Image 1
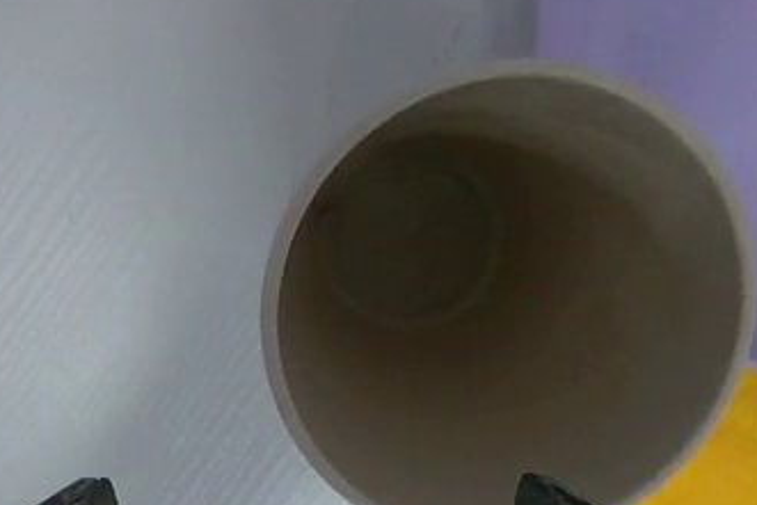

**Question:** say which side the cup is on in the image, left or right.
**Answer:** Right.

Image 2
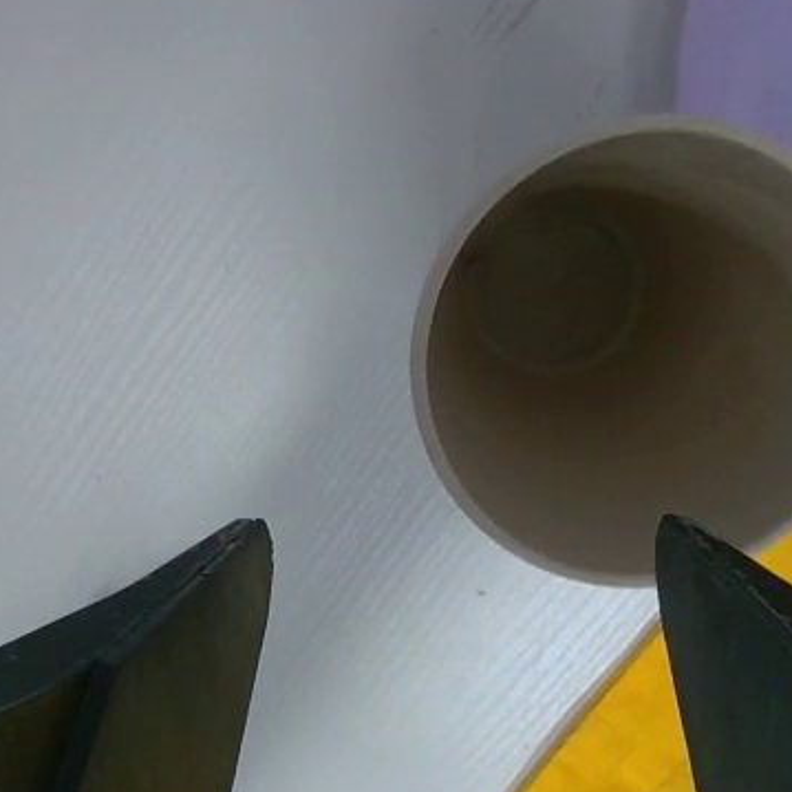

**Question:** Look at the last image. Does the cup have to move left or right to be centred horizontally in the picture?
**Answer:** Left.

